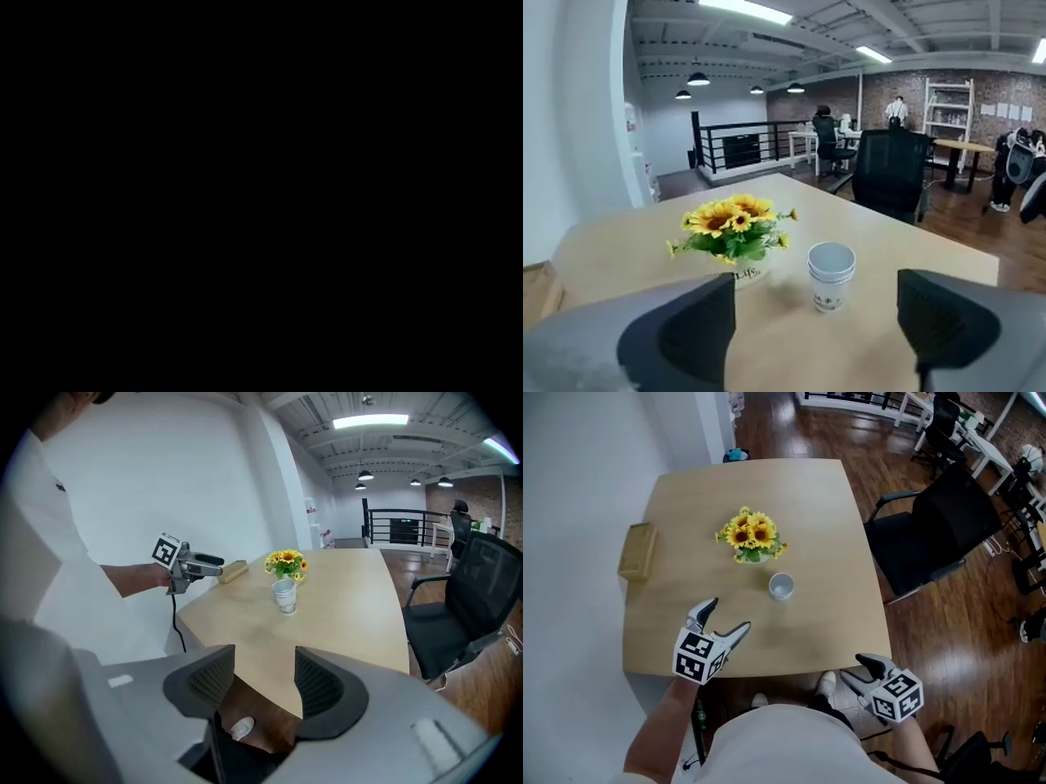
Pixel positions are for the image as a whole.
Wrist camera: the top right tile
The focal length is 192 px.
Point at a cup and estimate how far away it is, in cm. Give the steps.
Position in the image: (832, 275)
Edge pixels: (809, 277), (852, 277)
Size in pixels = 852 - 809 = 43 px
Physical size ~ 6.1 cm
Distance from the camera = focal length * physical size / size in pixels = 192 * 6.1 / 43 = 27.2 cm
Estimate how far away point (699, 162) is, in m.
3.79
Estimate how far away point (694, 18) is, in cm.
208.1
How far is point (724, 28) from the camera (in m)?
3.08
